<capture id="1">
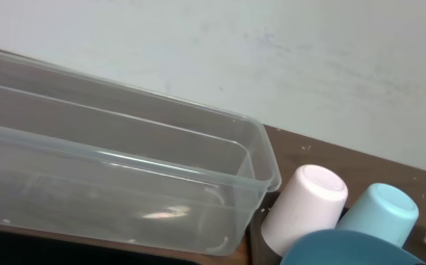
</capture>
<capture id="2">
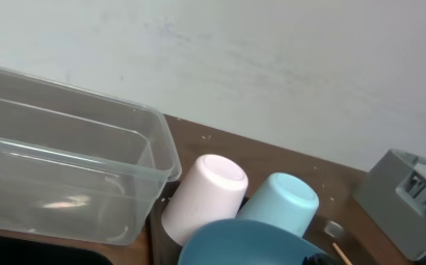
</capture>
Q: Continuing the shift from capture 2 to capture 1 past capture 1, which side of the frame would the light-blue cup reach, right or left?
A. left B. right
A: B
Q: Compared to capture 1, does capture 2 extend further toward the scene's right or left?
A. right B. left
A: A
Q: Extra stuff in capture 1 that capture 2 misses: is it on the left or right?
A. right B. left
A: B
